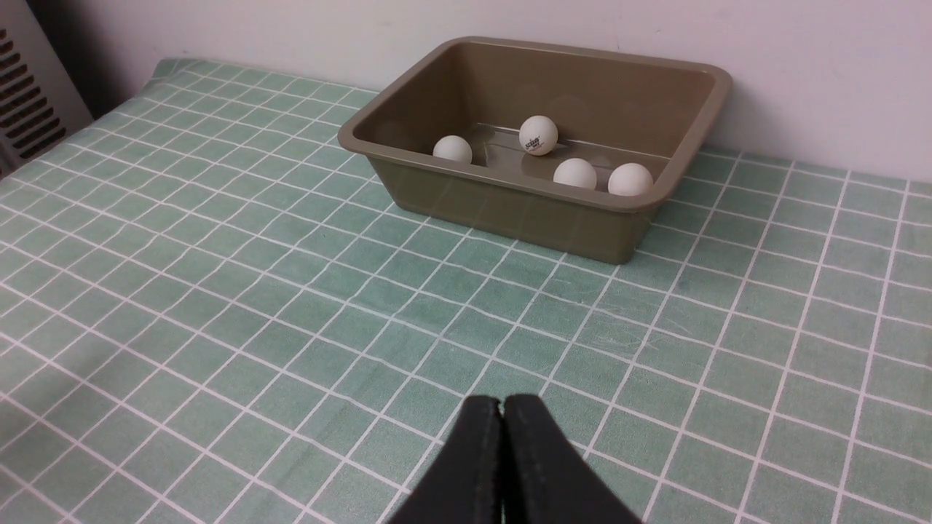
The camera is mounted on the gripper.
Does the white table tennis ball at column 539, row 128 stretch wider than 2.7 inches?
No.
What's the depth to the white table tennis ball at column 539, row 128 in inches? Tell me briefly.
23.9 inches from the camera.
